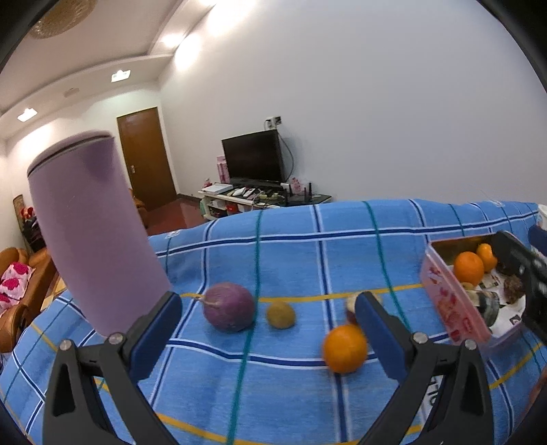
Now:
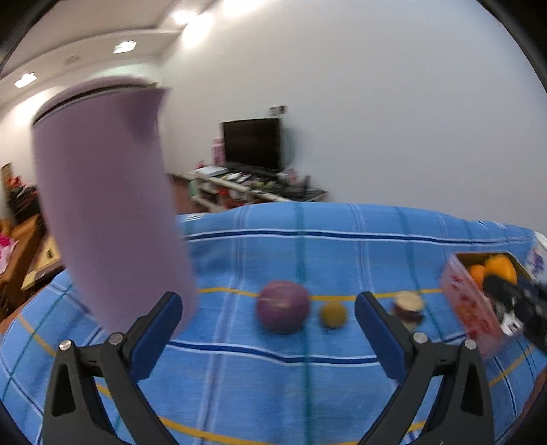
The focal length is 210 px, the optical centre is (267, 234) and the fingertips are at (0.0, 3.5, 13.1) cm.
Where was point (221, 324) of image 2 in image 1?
[181, 323]
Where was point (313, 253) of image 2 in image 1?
[270, 256]
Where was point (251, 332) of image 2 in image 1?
[202, 330]
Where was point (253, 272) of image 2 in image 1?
[217, 278]
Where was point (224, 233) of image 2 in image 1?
[193, 246]
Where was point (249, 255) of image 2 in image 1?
[213, 263]
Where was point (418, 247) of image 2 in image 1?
[390, 240]
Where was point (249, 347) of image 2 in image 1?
[197, 342]
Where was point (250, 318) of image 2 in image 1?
[203, 318]
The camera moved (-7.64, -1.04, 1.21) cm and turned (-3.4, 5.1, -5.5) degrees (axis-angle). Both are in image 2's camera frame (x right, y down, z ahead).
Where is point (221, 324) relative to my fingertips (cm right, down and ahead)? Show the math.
In image 1: (181, 323)
Lens distortion: too large to triangulate
Depth: about 18.3 cm
Right of the camera: about -4.3 cm
Down from the camera: about 8.5 cm
Offset = (right, down, depth) - fingertips = (-4.3, 8.5, 18.3) - (0.0, 3.5, 13.1) = (-4.3, 5.0, 5.2) cm
Between the fingers? no
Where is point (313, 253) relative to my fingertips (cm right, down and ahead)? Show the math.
In image 1: (270, 256)
Lens distortion: small
With the camera's turn undone = (270, 256) rotated by (3.4, -5.1, 5.5) degrees = (250, 243)
Disparity in x = 250 - 313 = -63 px
Pixels from centre = 250 - 267 = -17 px
Depth = (focal length * move right - pixels from centre * move ahead) / disparity = (210 * (-7.64) - (-17) * 1.21) / (-63) = (-1604.4 - (-20.57)) / (-63) = -1583.83 / (-63) = 25.1 cm
Right of the camera = (x - centre x) * depth / focal length = (313 - 267) * 25.1 / 210 = 5.5 cm
Down from the camera = (y - centre y) * depth / focal length = (253 - 234) * 25.1 / 210 = 2.3 cm
Offset = (right, down, depth) - fingertips = (5.5, 2.3, 25.1) - (0.0, 3.5, 13.1) = (5.5, -1.2, 12.0) cm
Between the fingers? no
